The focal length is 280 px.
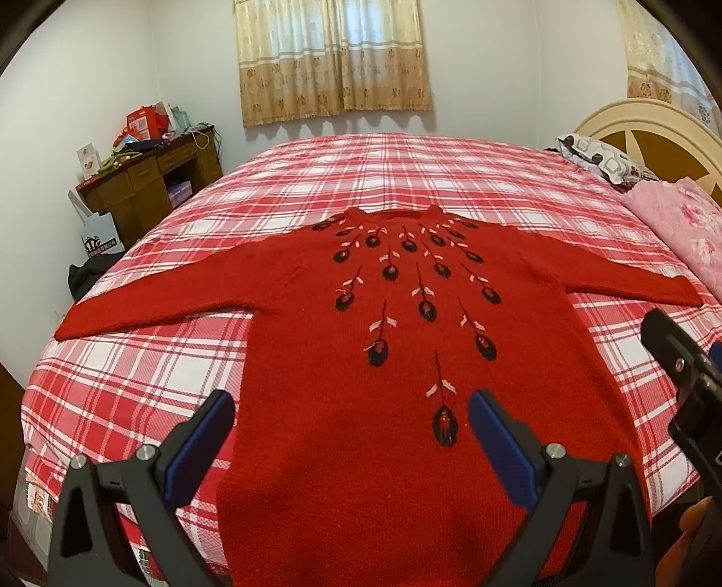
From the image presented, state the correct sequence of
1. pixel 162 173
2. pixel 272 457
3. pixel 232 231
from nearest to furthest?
pixel 272 457 < pixel 232 231 < pixel 162 173

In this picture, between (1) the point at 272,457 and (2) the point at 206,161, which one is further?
(2) the point at 206,161

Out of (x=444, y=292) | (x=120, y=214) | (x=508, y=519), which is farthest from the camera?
(x=120, y=214)

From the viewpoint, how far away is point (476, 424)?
0.315 feet

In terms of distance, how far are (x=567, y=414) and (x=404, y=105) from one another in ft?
7.12

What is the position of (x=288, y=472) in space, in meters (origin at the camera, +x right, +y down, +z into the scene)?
(-0.049, 0.123, 0.162)

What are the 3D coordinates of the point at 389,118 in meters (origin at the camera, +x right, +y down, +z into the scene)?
(0.227, -1.345, 1.871)

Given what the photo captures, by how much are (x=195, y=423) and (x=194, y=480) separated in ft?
0.07

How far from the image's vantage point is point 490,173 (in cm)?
67.2

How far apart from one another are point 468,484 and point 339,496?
87mm

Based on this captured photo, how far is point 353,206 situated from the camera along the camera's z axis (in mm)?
463

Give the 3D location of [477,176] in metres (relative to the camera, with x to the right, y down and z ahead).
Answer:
(0.302, -0.305, 0.644)

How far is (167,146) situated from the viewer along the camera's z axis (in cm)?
137.9

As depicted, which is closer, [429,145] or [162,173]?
[429,145]

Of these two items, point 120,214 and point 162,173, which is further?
point 162,173

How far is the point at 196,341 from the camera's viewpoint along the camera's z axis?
0.26 meters

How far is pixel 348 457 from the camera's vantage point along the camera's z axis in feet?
0.56

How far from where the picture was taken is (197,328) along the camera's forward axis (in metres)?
0.28

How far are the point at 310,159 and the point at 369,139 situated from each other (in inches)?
15.94

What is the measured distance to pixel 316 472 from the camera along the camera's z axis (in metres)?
0.16

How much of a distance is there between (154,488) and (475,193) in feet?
2.10

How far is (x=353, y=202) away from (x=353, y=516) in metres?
0.49

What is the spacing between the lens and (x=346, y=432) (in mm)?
185
